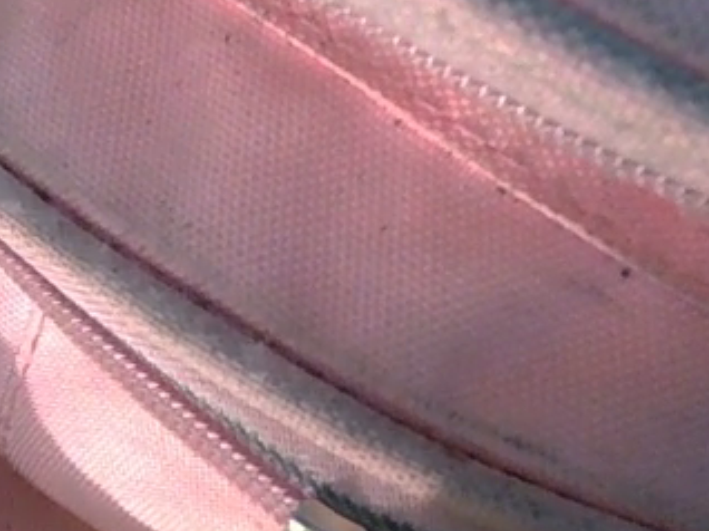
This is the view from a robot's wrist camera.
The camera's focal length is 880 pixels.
Give me the range from the camera to pixel (567, 126). Answer in a sentence.
=> The camera's distance to pixel (567, 126) comes out to 7.2 centimeters.
Checking: how far is pixel (527, 494) from pixel (27, 201)? Answer in a sentence.
=> The distance of pixel (527, 494) from pixel (27, 201) is about 5.7 centimeters.
Report the depth value at pixel (353, 407). Answer in a sentence.
=> The camera's distance to pixel (353, 407) comes out to 7.9 centimeters.
What's the distance to pixel (386, 208) from the camera position? Answer in a sentence.
=> Measured from the camera, pixel (386, 208) is 8.1 centimeters away.
pixel (27, 201) further than 11 centimeters from cam
=> no
